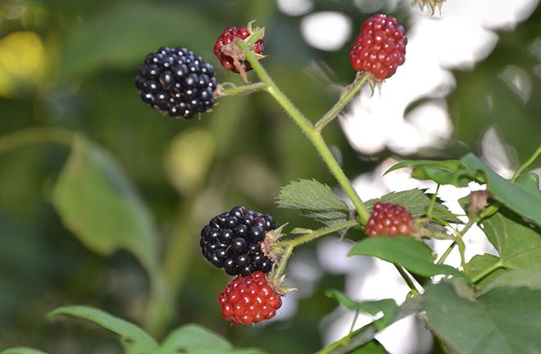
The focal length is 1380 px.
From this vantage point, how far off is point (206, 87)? roughly 313 mm
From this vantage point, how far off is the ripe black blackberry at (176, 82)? roughly 319 mm
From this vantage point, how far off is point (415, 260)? roughly 259 mm
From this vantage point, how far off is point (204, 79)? roughly 315 mm
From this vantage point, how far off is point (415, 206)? roughly 296 mm
